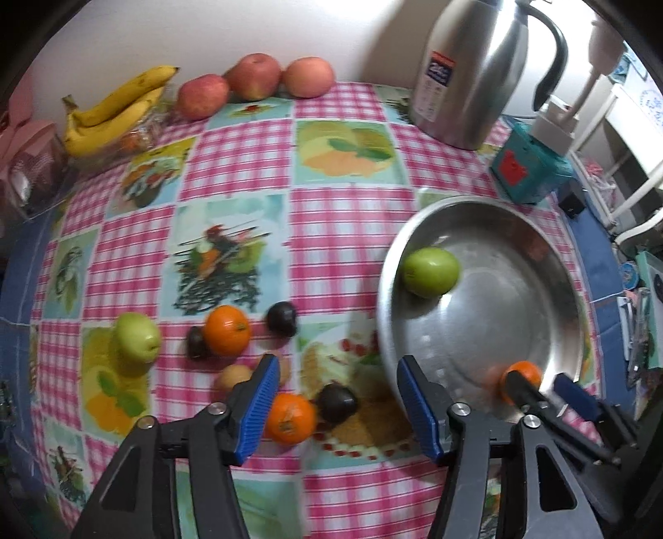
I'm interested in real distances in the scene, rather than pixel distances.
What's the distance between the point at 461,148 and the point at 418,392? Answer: 33.1 cm
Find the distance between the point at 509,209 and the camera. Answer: 20.5 cm
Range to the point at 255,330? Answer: 18.9 cm
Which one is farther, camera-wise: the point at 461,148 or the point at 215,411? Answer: the point at 461,148
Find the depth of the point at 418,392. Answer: 9.0 cm
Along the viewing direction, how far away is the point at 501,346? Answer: 19.6 cm
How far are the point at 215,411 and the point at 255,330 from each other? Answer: 11.9 cm
